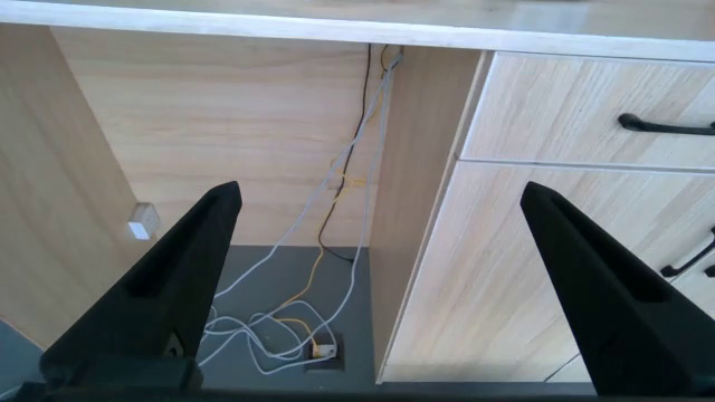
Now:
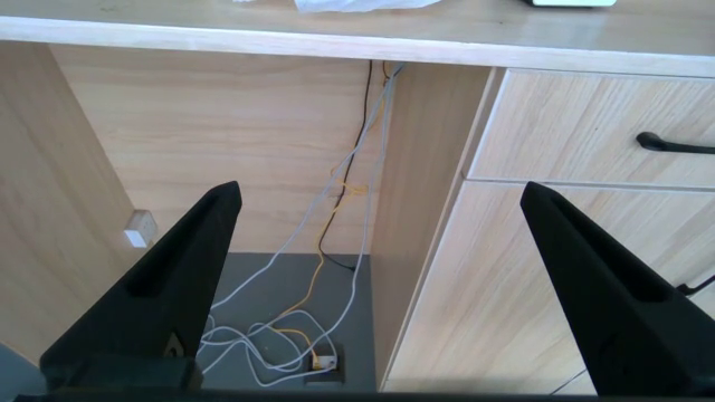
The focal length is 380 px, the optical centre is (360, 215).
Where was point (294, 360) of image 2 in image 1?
[294, 348]
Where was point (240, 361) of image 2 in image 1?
[242, 349]
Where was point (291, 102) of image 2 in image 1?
[291, 95]
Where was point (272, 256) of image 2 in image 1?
[271, 248]
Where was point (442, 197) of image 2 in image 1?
[437, 178]
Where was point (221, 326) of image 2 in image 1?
[223, 316]
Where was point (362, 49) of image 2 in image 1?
[360, 33]
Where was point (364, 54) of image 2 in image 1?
[363, 37]
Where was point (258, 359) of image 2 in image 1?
[259, 347]
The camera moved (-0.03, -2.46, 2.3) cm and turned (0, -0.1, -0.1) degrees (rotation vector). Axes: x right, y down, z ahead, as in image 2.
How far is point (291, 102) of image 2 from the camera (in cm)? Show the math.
In image 1: (291, 95)
Lens distortion: small
With the camera's turn undone = (291, 95) rotated by (0, 0.1, 0.1) degrees = (292, 95)
Disparity in y = 95 - 102 = -7 px, too small to triangulate
Estimated depth ≈ 87.6 cm
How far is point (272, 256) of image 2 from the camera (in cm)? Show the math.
In image 1: (271, 248)
Lens distortion: small
With the camera's turn undone = (271, 248) rotated by (0, 0.1, 0.1) degrees = (272, 248)
Disparity in y = 248 - 256 = -8 px, too small to triangulate
Estimated depth ≈ 128.9 cm
